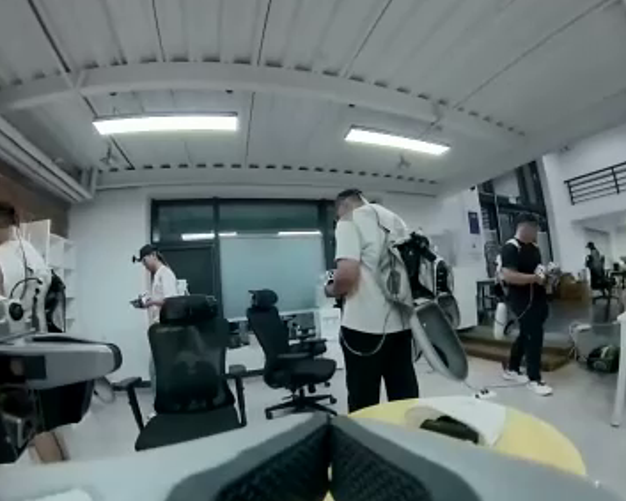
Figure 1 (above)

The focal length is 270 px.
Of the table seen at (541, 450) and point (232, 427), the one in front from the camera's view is the table seen at (541, 450).
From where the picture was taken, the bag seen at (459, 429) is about 0.45m away.
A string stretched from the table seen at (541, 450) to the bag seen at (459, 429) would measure 0.21m.
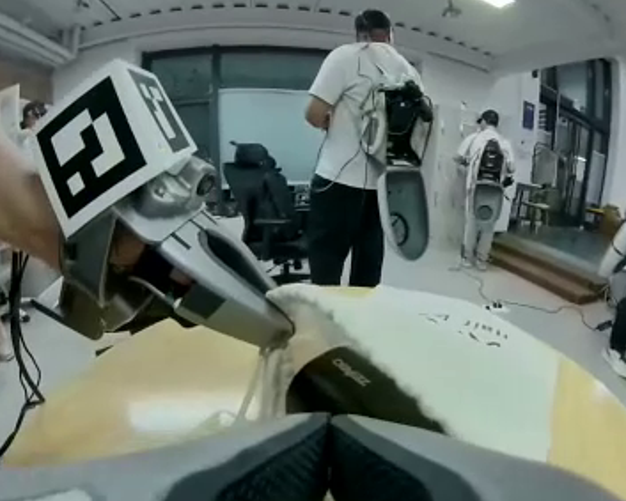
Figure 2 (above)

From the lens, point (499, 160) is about 2.51m away.
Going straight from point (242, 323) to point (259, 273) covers 0.06m.
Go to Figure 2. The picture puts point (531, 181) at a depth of 3.78m.
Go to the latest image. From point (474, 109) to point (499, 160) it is 1.43m.
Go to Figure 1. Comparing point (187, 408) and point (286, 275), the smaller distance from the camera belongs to point (187, 408).
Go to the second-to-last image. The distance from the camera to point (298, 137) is 3.21m.
